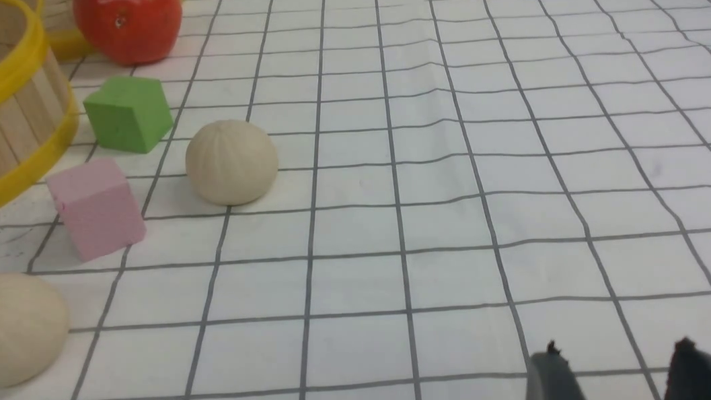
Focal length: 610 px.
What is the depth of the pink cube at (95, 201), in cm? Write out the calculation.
Real span ~ 4.7 cm
Opposite edges: (80, 165), (115, 250)
Apparent span = sqrt((115 - 80)**2 + (250 - 165)**2) = 92 px
Distance = focal length * real span / apparent span = 610 * 4.7 / 92 = 31.2 cm
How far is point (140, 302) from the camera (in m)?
0.297
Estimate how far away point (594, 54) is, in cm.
46.1
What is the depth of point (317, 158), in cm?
38.1
